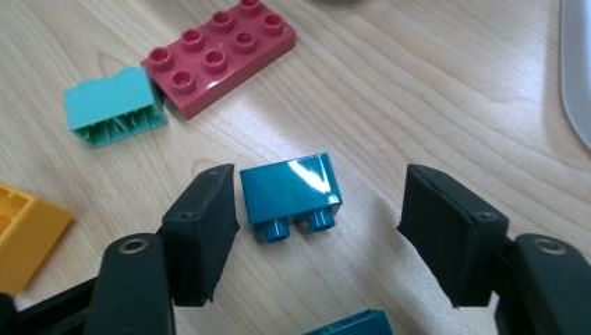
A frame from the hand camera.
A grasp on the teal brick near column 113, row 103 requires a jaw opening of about 3.3 centimeters.
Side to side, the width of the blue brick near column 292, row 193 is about 2.7 centimeters.
